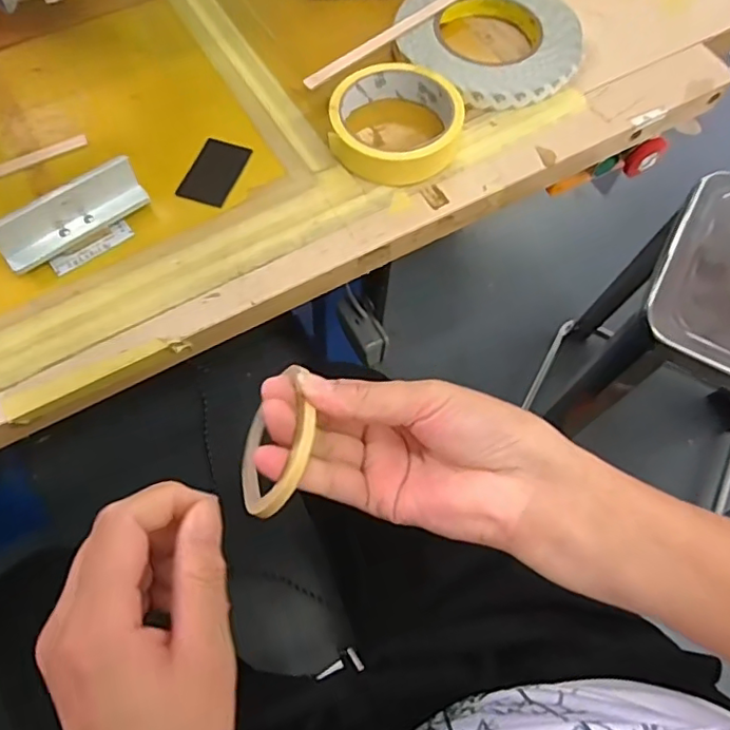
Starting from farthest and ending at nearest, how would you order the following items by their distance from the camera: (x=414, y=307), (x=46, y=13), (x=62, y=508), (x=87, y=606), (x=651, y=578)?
(x=414, y=307)
(x=62, y=508)
(x=46, y=13)
(x=651, y=578)
(x=87, y=606)

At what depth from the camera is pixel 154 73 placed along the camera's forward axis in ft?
1.468

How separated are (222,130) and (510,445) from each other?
1.001 feet

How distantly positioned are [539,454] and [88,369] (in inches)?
10.37

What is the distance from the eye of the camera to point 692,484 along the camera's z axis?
1.218 m

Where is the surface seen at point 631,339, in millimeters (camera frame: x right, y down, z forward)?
(318, -31, 741)

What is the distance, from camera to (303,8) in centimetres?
50.4

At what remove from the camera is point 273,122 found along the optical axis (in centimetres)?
43.9

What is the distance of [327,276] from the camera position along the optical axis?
399 mm

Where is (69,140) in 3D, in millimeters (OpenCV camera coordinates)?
(-213, -161, 422)

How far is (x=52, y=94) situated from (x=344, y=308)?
0.375 m

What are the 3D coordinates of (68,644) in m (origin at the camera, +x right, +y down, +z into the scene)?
(-0.117, 0.109, 0.235)

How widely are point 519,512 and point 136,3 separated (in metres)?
0.488

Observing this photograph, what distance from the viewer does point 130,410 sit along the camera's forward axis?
3.777 feet

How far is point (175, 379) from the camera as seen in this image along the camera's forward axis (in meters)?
1.163

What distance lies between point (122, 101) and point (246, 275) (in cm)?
17.6

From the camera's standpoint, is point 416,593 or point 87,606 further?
point 416,593

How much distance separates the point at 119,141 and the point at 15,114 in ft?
0.291

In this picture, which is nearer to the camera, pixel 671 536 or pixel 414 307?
pixel 671 536

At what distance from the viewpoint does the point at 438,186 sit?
0.426 m

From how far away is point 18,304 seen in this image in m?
0.366

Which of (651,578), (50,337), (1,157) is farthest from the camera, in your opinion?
(1,157)
